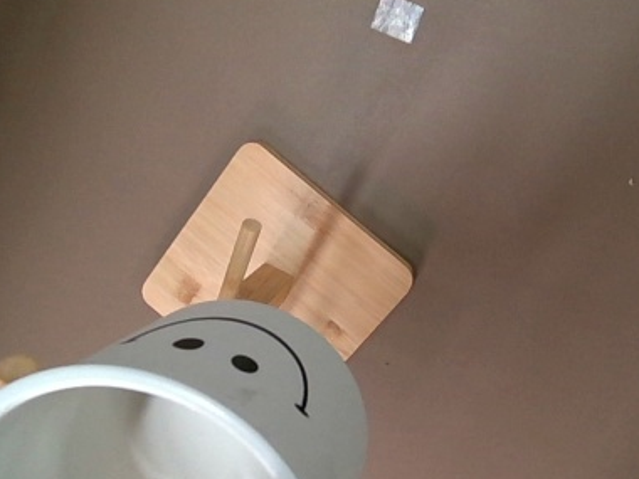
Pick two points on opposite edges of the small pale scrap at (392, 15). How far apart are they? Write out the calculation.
Physical size ≈ 2.9 cm
Opposite edges: (377, 9), (418, 26)
Apparent size = √((418 − 377)² + (26 − 9)²) = 44 px
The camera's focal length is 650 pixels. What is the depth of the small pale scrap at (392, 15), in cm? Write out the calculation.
Distance from the camera = focal length × physical size ÷ apparent size = 650 × 2.9 ÷ 44 = 42.8 cm
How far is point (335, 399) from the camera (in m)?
0.19
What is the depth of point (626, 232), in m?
0.45
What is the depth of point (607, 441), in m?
0.50
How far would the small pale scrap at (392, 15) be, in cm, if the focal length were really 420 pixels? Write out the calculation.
Distance from the camera = focal length × physical size ÷ apparent size = 420 × 2.9 ÷ 44 = 27.7 cm
